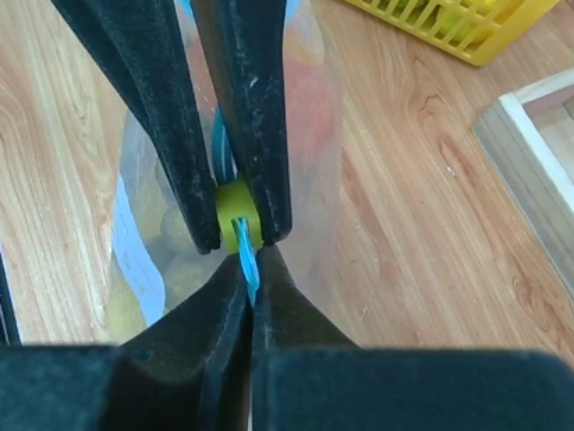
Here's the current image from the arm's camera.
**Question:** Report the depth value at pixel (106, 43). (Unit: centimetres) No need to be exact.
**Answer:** 12 centimetres

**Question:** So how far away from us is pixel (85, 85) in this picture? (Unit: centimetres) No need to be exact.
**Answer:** 43 centimetres

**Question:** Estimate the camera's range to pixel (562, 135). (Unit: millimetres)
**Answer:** 477 millimetres

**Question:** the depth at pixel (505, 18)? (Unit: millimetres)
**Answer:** 418 millimetres

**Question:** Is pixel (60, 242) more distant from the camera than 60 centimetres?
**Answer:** no

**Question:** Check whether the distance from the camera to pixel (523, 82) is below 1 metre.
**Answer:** yes

